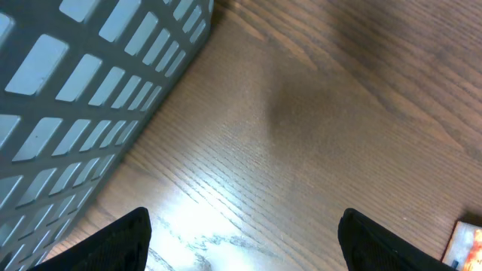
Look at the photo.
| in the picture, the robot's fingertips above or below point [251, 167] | below |
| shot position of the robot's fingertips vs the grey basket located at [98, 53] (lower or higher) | lower |
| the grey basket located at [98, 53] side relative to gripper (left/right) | left |
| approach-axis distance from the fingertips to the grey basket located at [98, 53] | 54 mm |
